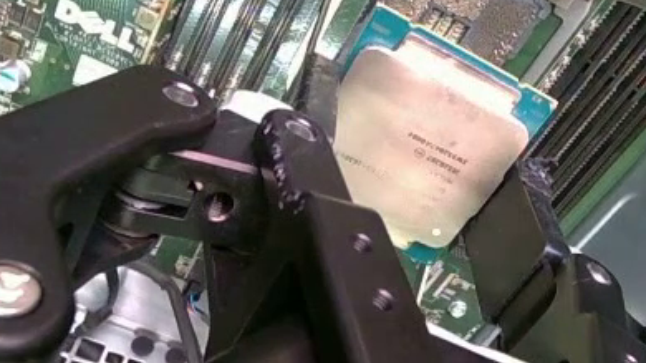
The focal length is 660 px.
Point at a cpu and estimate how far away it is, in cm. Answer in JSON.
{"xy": [431, 123], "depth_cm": 14.0}
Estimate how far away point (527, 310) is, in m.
0.123
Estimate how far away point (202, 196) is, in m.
0.101
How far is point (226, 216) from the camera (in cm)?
10.4
